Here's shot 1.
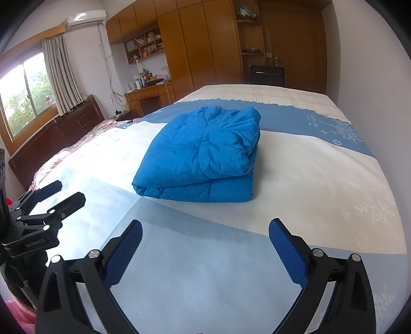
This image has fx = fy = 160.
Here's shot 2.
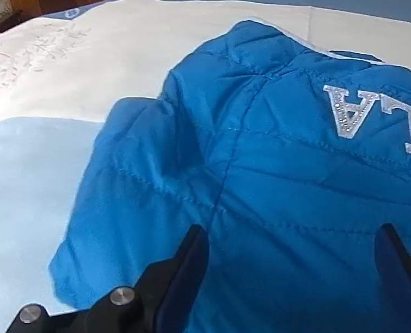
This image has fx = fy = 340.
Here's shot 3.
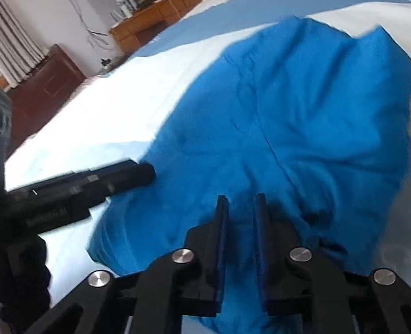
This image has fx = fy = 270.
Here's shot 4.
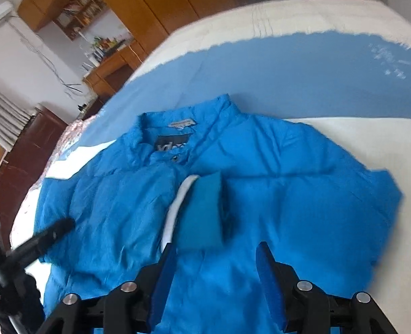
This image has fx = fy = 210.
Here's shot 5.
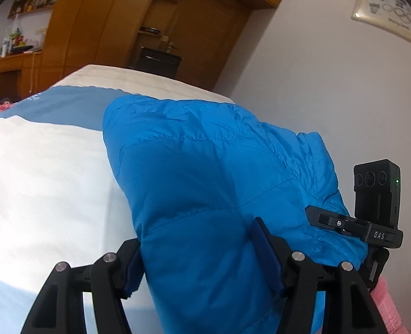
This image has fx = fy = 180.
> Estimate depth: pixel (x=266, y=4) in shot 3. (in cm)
60.7
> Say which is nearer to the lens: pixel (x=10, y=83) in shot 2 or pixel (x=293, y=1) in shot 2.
pixel (x=10, y=83) in shot 2
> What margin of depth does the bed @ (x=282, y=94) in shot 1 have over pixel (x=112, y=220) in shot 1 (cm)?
48.3
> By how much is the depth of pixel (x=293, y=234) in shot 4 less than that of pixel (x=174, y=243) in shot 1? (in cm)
8.4
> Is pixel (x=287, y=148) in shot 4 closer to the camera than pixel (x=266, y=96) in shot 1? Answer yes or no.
yes
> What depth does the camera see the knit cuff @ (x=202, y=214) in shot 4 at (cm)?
17.8
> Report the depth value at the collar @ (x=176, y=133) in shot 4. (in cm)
30.0
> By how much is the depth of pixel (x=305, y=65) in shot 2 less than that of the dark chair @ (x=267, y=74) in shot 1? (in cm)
126.4
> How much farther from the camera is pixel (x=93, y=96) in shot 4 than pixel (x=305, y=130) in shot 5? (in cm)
136.4
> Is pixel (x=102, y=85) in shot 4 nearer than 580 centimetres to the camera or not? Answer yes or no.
yes
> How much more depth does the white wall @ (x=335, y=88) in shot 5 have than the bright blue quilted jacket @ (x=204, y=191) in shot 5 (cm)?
82.5
